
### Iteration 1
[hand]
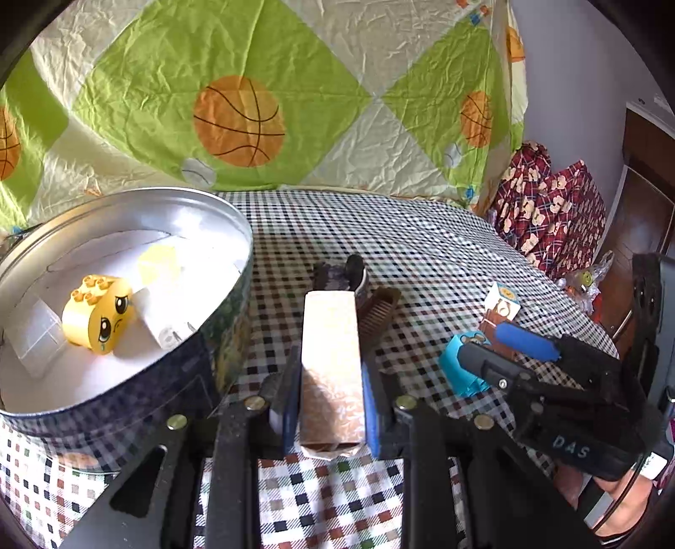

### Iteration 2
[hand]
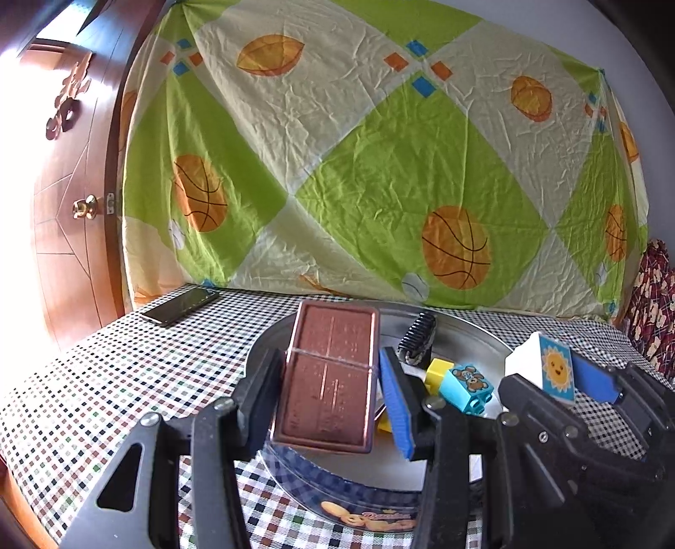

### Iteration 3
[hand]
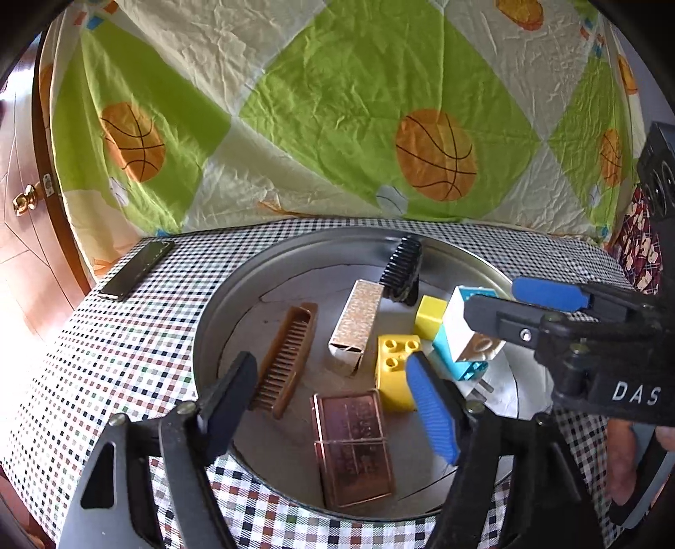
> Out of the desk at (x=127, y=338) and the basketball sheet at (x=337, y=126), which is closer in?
the desk
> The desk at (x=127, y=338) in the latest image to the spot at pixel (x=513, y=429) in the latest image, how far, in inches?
approximately 13.7 inches
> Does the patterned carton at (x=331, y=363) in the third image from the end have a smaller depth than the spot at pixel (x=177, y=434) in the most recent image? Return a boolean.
false
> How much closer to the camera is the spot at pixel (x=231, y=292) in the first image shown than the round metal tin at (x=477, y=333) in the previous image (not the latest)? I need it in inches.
6.2 inches
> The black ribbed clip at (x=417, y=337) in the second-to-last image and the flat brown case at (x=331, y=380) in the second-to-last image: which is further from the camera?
the black ribbed clip
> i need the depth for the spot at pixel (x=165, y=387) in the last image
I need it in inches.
approximately 7.5 inches
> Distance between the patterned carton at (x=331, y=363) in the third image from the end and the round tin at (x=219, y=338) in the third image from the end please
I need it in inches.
approximately 2.1 inches
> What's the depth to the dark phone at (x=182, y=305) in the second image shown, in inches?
approximately 16.6 inches
